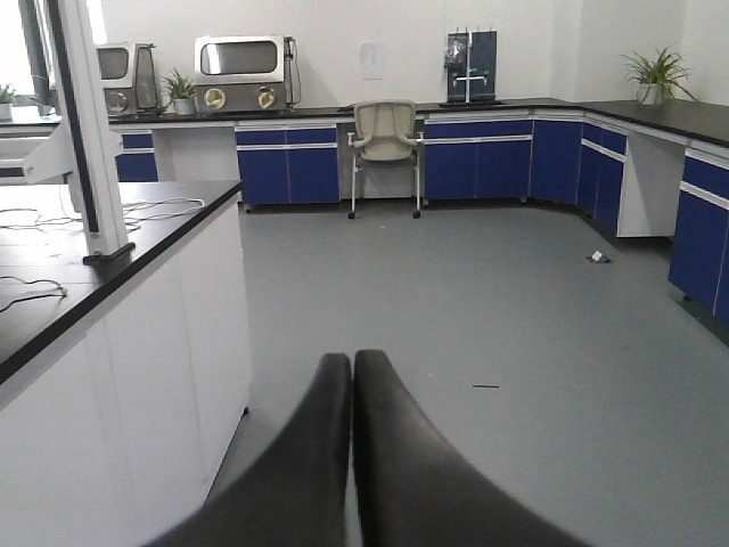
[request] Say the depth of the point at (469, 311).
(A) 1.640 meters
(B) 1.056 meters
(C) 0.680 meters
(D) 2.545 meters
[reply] D
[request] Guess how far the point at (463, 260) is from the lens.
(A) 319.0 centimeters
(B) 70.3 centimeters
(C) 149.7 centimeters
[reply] A
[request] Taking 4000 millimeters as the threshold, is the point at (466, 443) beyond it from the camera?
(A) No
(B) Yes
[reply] A
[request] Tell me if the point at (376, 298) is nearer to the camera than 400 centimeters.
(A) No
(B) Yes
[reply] B
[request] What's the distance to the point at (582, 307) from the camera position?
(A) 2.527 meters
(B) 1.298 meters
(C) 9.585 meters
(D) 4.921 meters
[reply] A
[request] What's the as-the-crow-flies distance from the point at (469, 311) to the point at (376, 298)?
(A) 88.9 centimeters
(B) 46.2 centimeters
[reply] B
